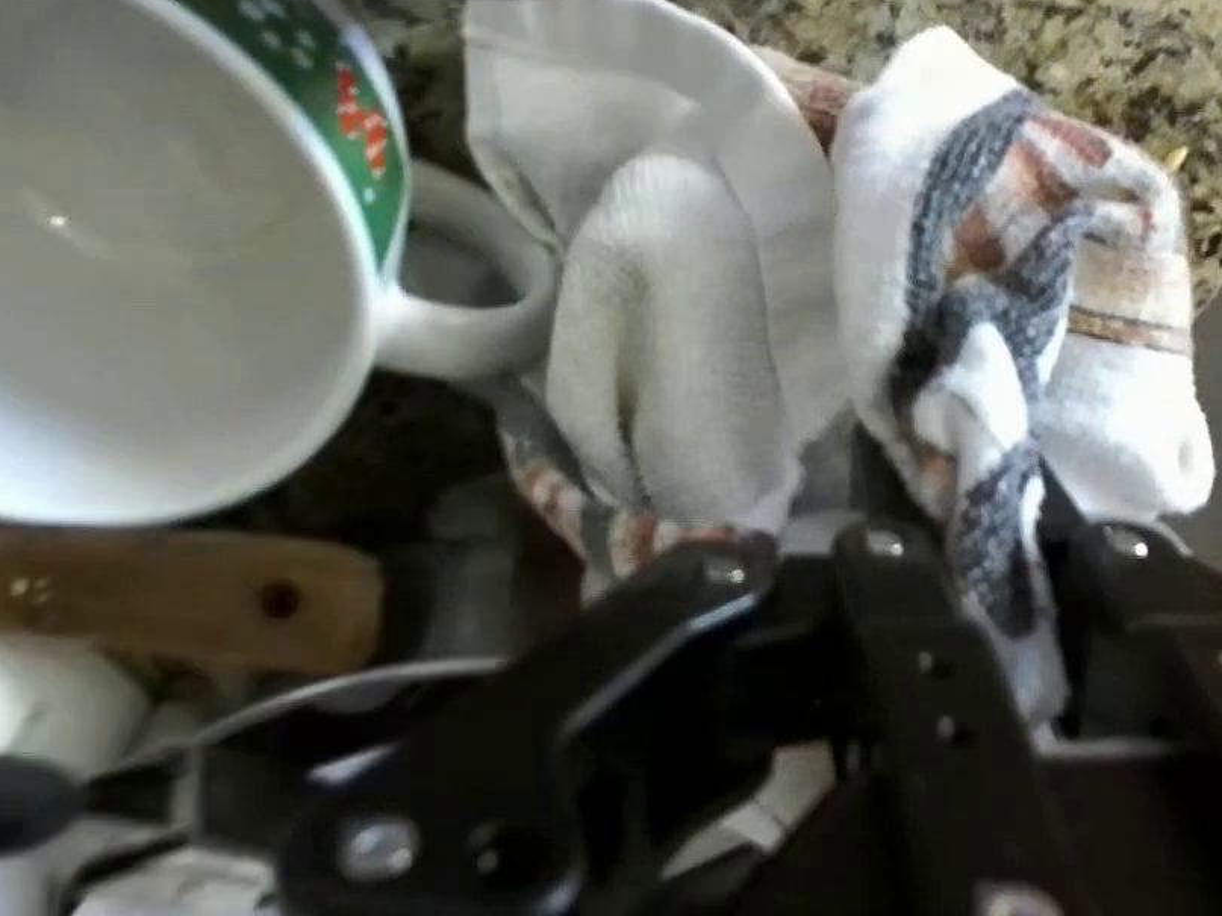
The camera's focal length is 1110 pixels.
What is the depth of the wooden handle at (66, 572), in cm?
20.9
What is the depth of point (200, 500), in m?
0.22
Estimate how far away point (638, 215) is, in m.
0.18
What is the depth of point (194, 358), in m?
0.26
